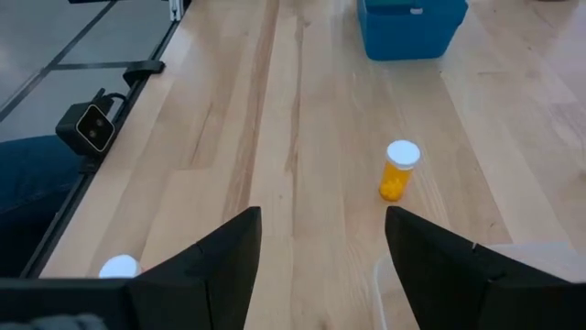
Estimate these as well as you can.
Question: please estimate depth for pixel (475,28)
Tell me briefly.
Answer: 45.1 cm.

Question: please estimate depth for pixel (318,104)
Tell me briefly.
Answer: 37.4 cm.

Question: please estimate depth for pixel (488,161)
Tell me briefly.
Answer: 30.0 cm.

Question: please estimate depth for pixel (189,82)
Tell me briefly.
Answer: 42.5 cm.

